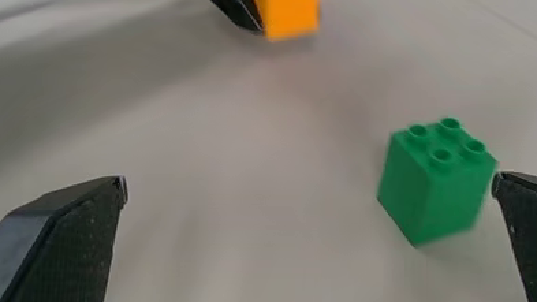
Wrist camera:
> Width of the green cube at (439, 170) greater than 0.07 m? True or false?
false
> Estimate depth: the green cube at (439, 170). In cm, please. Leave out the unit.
20.4
